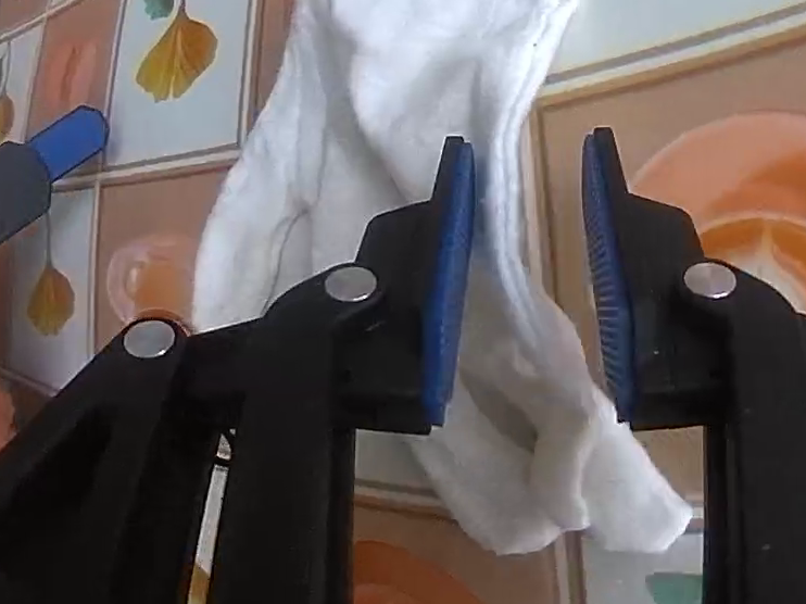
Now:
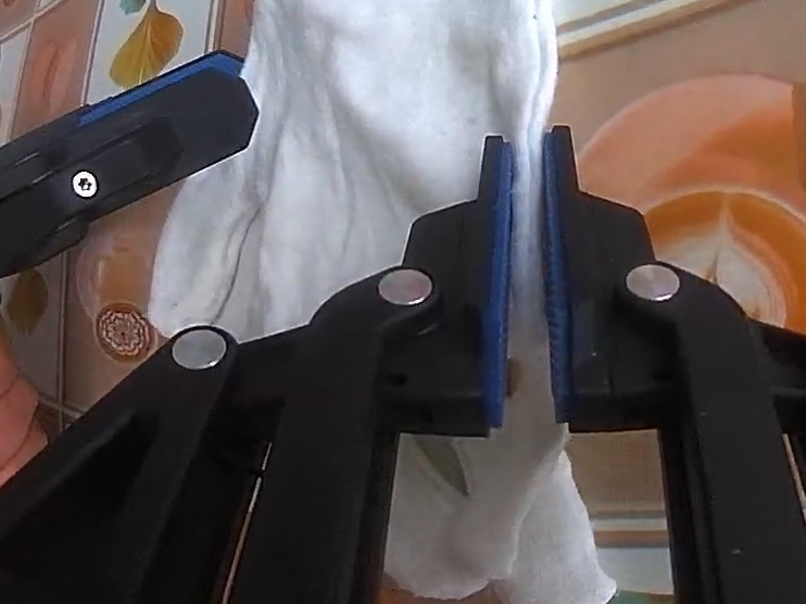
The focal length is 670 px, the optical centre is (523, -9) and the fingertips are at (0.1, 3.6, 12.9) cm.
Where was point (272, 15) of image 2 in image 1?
[310, 30]
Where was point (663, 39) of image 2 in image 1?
[711, 77]
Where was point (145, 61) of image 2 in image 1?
[176, 69]
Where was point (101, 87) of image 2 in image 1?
[127, 93]
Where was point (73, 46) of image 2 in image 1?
[93, 48]
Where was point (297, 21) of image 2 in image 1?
[330, 37]
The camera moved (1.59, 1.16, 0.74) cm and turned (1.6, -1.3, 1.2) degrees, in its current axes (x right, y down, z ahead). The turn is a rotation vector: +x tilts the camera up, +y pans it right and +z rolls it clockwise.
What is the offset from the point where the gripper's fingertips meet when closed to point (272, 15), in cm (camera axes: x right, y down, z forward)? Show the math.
Same point in image 1: (310, 30)
Lens distortion: too large to triangulate
Depth by eye: about 16.8 cm
Right of the camera: about -6.7 cm
Down from the camera: about 0.6 cm
Offset = (right, down, depth) - fingertips = (-6.7, 0.6, 16.8) - (0.1, 3.6, 12.9) = (-6.8, -3.0, 3.9) cm
Between the fingers? no
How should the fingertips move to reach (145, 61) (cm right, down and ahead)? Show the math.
Same point in image 1: (176, 69)
Lens distortion: too large to triangulate
Depth by eye: about 22.0 cm
Right of the camera: about -14.1 cm
Down from the camera: about 2.6 cm
Offset = (right, down, depth) - fingertips = (-14.1, 2.6, 22.0) - (0.1, 3.6, 12.9) = (-14.2, -1.0, 9.1) cm
Between the fingers? no
